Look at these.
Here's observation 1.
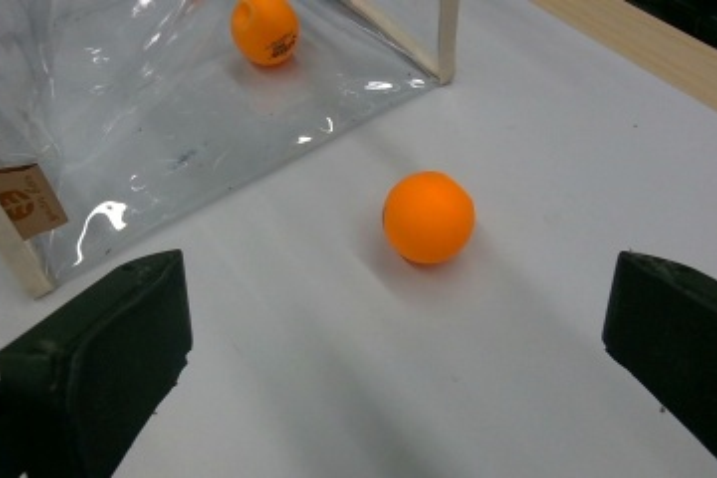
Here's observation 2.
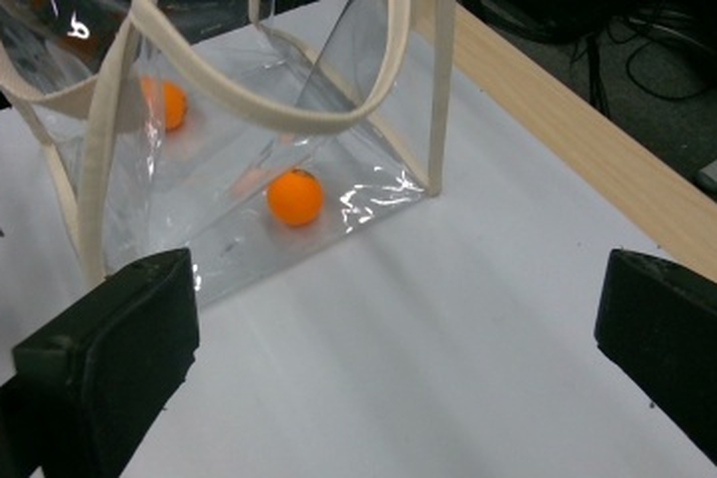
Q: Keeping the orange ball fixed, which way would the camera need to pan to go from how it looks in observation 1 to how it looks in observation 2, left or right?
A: right
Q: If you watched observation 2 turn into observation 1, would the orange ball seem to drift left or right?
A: right
